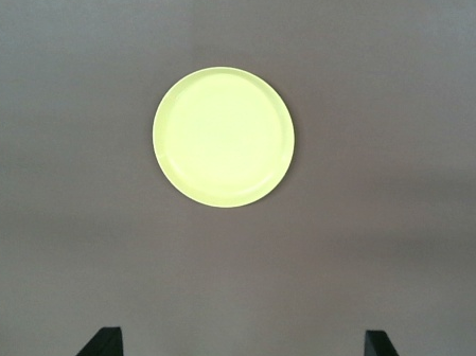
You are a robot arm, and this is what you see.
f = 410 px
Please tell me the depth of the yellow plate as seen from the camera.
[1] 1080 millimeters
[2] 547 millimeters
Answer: [2] 547 millimeters
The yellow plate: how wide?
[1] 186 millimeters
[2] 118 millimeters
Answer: [1] 186 millimeters
